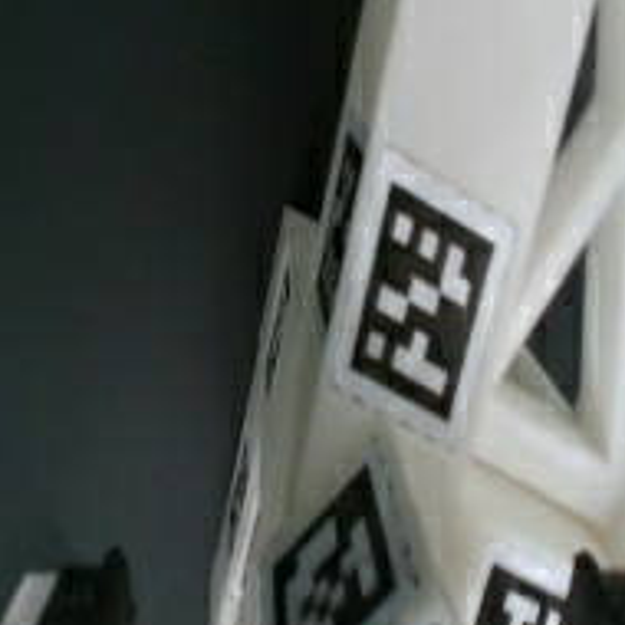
1. How far away does the point at 172,620 sit from the point where this was shot? Tell me briefly.
The camera is 8.3 in from the point at 172,620.
2. which is nearer, the point at 31,307 or the point at 478,574
Tell me briefly.
The point at 478,574.
3. Depth of the point at 44,287 from the viewer? Tell me briefly.
Depth: 7.2 in.
